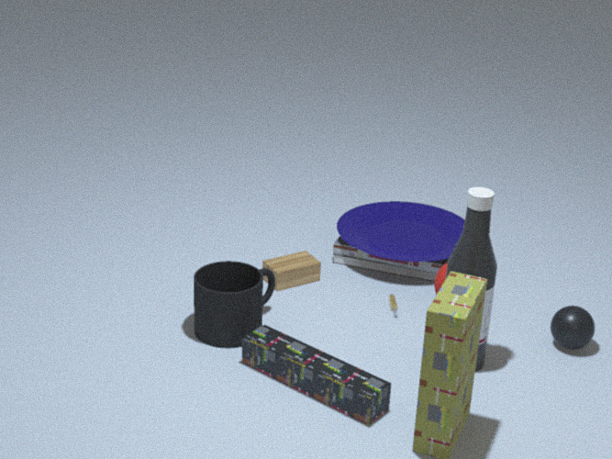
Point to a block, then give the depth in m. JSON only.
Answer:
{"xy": [293, 270], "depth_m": 1.400}

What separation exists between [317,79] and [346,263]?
933 mm

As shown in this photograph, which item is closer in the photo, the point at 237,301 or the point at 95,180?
the point at 237,301

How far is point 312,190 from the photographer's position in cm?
173.0

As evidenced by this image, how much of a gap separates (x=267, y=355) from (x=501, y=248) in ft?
1.684

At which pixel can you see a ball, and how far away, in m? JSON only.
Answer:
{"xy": [573, 327], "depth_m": 1.257}

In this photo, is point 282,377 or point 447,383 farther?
point 282,377

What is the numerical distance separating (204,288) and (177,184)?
52.1cm

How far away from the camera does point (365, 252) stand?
1.464 m

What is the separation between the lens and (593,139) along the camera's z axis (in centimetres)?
202.5

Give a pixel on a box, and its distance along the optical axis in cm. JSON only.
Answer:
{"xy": [317, 374], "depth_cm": 115.3}

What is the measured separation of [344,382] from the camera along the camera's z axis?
3.729 ft

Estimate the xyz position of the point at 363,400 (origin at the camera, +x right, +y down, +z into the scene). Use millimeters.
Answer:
(65, 191, 1117)

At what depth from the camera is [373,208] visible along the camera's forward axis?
156.4 centimetres

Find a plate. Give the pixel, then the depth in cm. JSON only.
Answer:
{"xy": [402, 230], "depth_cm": 151.7}

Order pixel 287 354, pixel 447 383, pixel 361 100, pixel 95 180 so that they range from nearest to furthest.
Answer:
pixel 447 383 < pixel 287 354 < pixel 95 180 < pixel 361 100

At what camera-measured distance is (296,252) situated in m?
1.445

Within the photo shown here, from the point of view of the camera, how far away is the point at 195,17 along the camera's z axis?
2.800m

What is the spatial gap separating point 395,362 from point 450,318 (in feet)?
0.845

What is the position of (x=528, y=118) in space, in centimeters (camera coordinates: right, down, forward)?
(47.6, -23.7, 212.9)

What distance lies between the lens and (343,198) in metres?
1.703
